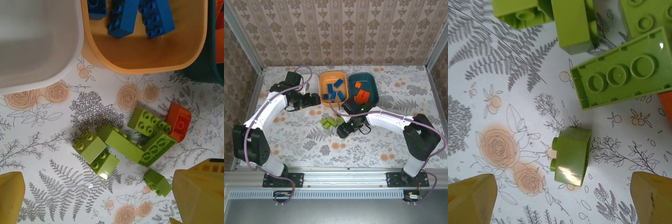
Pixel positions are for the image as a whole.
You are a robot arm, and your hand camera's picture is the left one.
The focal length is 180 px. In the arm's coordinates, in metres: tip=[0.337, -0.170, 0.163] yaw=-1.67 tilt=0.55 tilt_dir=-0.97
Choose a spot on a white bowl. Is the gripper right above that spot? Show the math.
White bowl: pixel (14, 70)
Where the gripper would land: (47, 129)
Offset right in the image ~ -0.034 m
Offset up in the image ~ 0.071 m
Image right, in the arm's axes = (cos(yaw), sin(yaw)) = (cos(-1.67), sin(-1.67)) = (-0.099, -0.995)
Image up, in the arm's axes = (-sin(yaw), cos(yaw)) = (0.995, -0.099)
Move = offset right * image right + offset up * image up = -0.034 * (-0.099, -0.995) + 0.071 * (0.995, -0.099) = (0.074, 0.027) m
Target = tip + move = (0.337, -0.170) + (0.074, 0.027) = (0.411, -0.143) m
Distance to move = sqrt(0.074**2 + 0.027**2) = 0.079 m
Lined up (within 0.02 m)? 0.079 >= 0.02, so no
